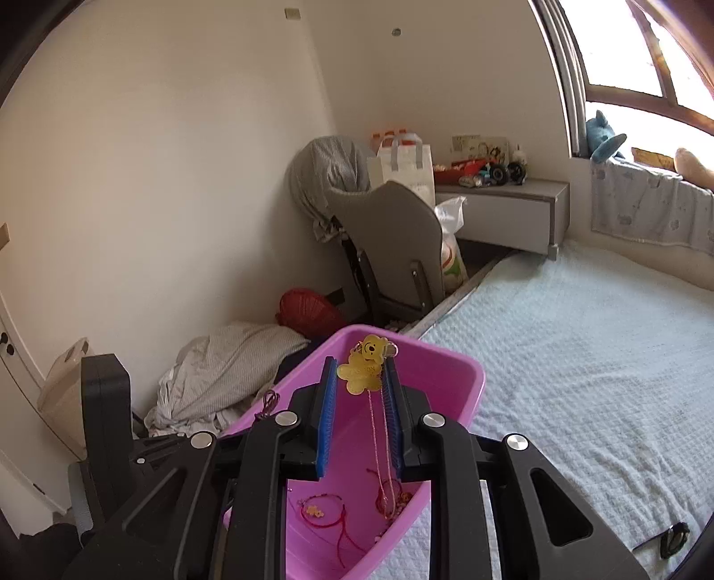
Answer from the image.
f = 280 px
Measured from the camera, the point at <159, 208> sits behind the bin located at <451, 375> by 47 centimeters.
By my estimate, the yellow bear pendant located at <363, 373> is 12 centimeters from the camera.
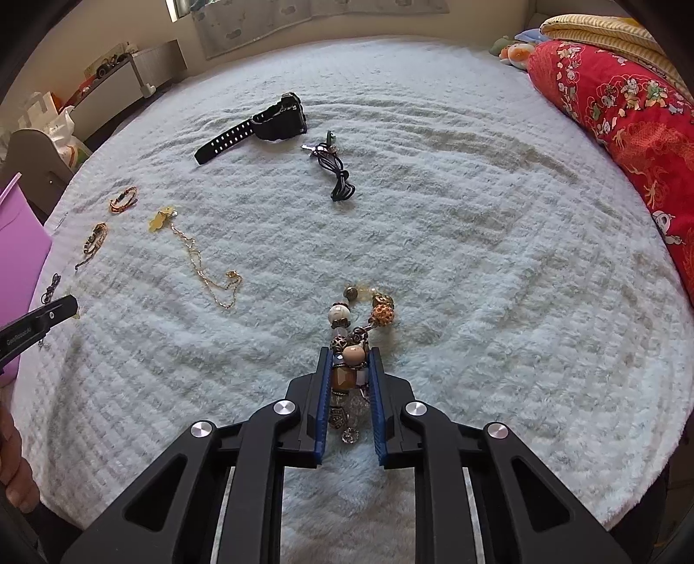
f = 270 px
By my estimate, the point at <319, 503> is 10 centimeters from the camera.
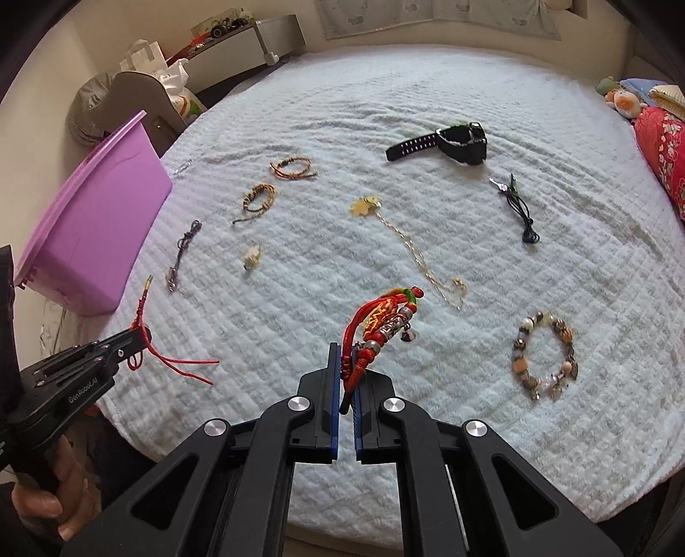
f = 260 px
By my estimate, the point at <442, 170> is 28 centimeters from the camera.
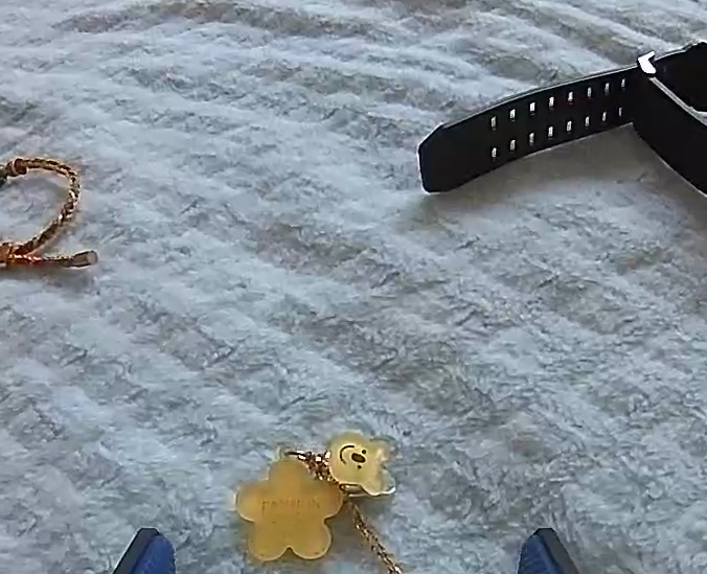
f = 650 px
By my estimate, the point at <552, 418> is 13 centimeters from the camera.
